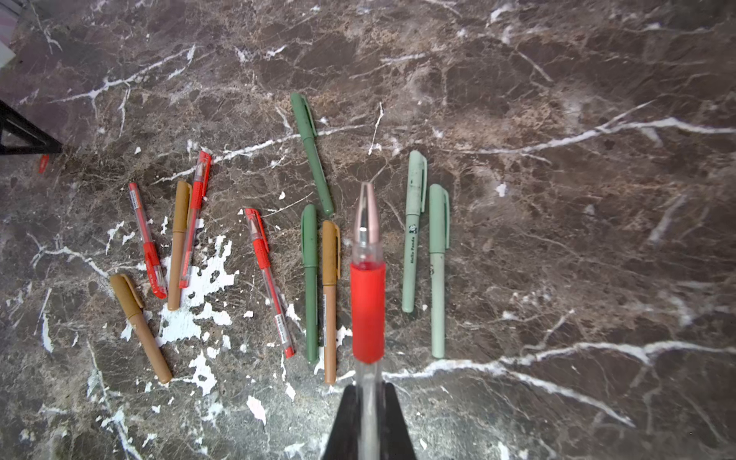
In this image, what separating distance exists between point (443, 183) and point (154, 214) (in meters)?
0.341

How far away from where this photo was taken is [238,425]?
24.7 centimetres

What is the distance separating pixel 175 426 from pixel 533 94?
0.462 metres

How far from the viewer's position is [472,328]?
21.6cm

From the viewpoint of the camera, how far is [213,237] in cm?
29.1

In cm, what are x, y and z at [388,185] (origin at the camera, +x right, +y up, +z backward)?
(2.3, 4.1, -25.4)

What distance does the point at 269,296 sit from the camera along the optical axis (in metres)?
0.256

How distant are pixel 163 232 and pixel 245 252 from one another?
0.391ft

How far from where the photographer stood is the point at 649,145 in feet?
0.686

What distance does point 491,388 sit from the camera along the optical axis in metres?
0.205

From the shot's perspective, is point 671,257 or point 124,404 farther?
point 124,404

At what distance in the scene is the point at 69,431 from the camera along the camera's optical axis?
0.290m

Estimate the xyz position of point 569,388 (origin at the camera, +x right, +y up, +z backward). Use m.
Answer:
(0.154, -0.111, -0.194)

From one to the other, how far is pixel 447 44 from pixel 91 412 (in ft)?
1.770

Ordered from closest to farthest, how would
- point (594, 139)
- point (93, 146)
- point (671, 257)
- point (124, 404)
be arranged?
point (671, 257) → point (594, 139) → point (124, 404) → point (93, 146)

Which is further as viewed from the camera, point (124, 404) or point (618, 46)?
point (124, 404)

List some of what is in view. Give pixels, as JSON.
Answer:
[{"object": "uncapped red-gripped pen", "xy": [368, 311]}]

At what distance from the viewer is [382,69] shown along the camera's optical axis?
279mm
